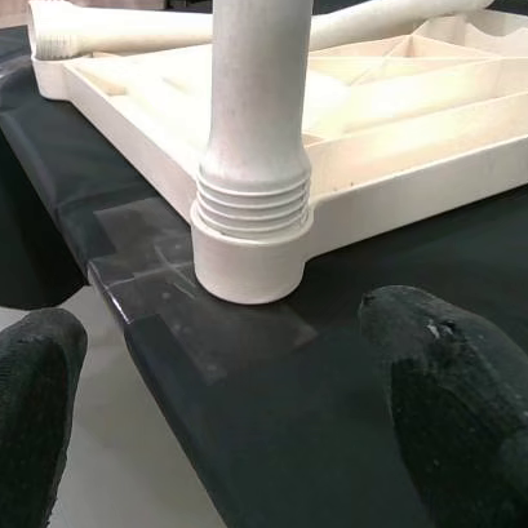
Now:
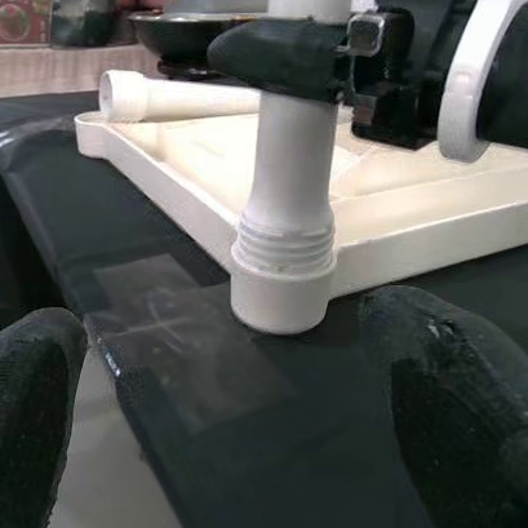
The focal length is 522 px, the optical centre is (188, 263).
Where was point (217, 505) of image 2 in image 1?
[238, 458]
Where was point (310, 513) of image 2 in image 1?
[336, 463]
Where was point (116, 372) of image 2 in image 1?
[125, 321]
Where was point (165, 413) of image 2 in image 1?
[179, 363]
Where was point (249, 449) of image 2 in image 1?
[269, 398]
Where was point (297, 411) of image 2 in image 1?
[319, 355]
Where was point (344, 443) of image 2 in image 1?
[369, 387]
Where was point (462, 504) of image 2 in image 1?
on the gripper
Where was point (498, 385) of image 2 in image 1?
on the gripper
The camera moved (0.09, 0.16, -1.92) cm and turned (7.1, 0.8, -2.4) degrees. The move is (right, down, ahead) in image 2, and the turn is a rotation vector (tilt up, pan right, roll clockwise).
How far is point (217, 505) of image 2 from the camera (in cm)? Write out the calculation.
In image 1: (238, 458)
Lens distortion: small
With the camera's turn undone = (238, 458) rotated by (-7.1, -0.8, 2.4) degrees = (223, 537)
Disparity in y = 537 - 505 = 32 px
Pixels from centre = 537 - 263 = 274 px
Depth = (focal length × move down - pixels from centre × move ahead) / disparity = (522 × 0.16 - 274 × (-1.92)) / 32 = (83.52 - (-526.08)) / 32 = 609.6 / 32 = 19.1 cm
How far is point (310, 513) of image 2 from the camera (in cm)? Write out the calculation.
In image 1: (336, 463)
Lens distortion: small
With the camera's turn undone = (336, 463) rotated by (-7.1, -0.8, 2.4) degrees = (326, 547)
Disparity in y = 547 - 513 = 34 px
Pixels from centre = 547 - 263 = 284 px
Depth = (focal length × move down - pixels from centre × move ahead) / disparity = (522 × 0.16 - 284 × (-1.92)) / 34 = (83.52 - (-545.28)) / 34 = 628.8 / 34 = 18.5 cm
